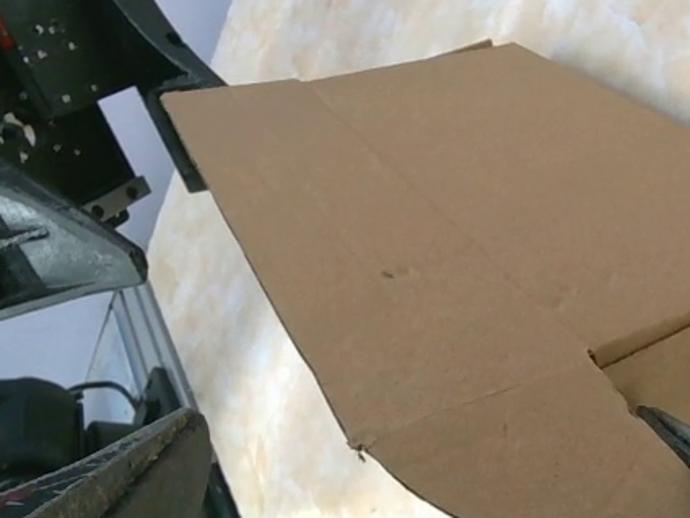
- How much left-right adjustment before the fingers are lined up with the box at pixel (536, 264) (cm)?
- 2.6cm to the right.
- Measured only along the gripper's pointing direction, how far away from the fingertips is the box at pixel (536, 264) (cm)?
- About 3.4cm.
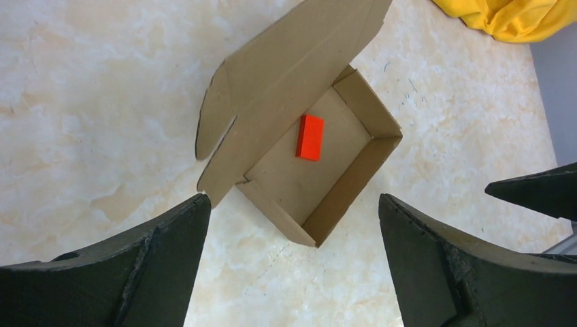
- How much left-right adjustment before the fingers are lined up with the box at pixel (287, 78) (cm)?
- 0.4cm to the left.
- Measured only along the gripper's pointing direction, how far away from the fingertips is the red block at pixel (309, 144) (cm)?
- About 15.1cm.
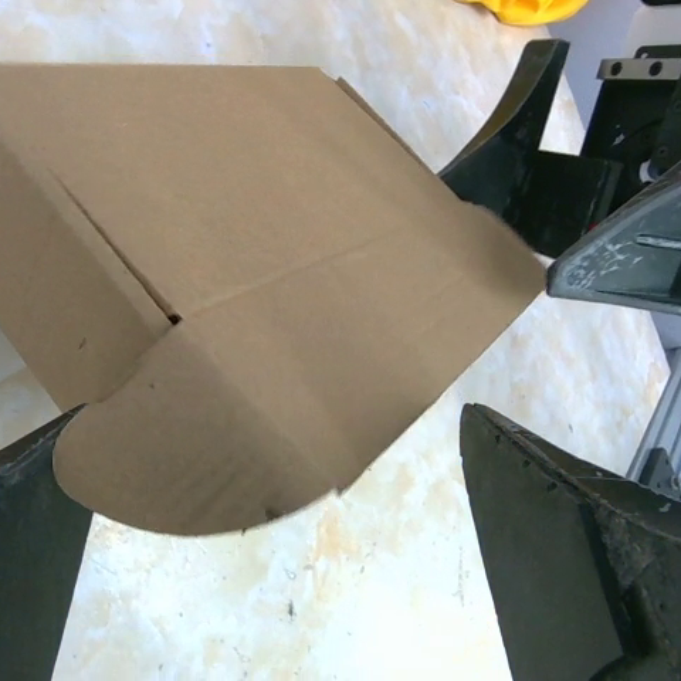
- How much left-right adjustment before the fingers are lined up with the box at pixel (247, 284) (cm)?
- 0.8cm to the left.
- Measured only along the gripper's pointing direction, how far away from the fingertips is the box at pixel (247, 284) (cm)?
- About 2.4cm.
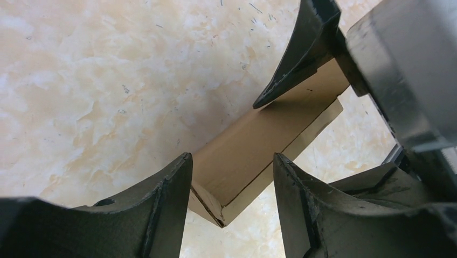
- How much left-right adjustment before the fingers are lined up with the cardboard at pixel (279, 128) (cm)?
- 3.8cm to the right.
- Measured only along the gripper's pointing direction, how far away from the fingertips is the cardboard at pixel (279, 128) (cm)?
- About 3.9cm.
